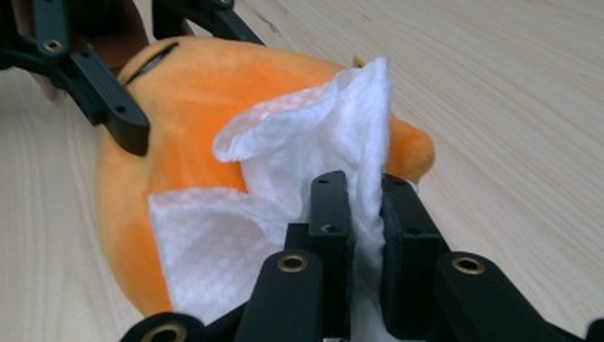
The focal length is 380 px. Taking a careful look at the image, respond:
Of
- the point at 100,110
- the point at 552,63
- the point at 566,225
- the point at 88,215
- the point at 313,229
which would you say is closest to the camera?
the point at 313,229

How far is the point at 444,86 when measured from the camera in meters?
0.27

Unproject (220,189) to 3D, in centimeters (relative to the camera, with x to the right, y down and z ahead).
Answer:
(-2.3, 0.5, 10.9)

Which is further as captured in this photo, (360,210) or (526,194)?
(526,194)

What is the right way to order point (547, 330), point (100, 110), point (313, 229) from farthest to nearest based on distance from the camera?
point (100, 110) → point (313, 229) → point (547, 330)

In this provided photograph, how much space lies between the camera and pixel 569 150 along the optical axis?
0.718 feet

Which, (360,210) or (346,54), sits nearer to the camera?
(360,210)

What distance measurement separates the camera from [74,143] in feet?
0.86

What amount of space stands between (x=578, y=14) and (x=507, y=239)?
27.0 cm

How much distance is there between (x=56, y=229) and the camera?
0.701ft

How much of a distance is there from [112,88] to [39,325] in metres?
0.12

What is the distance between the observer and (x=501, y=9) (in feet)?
1.13

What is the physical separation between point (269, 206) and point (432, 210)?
124 mm

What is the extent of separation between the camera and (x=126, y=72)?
0.16 m

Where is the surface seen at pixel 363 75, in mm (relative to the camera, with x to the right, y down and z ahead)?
(21, -32, 128)

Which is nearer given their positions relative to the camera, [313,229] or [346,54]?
[313,229]

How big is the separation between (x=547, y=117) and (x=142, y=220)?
248mm

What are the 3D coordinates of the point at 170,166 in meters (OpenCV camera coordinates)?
(-0.046, -0.001, 0.135)

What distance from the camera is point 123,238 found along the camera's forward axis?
12.2 centimetres

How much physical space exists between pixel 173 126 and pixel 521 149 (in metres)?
0.20

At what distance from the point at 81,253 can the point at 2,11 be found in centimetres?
11.6

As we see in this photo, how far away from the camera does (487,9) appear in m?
0.35

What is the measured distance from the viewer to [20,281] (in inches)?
7.61
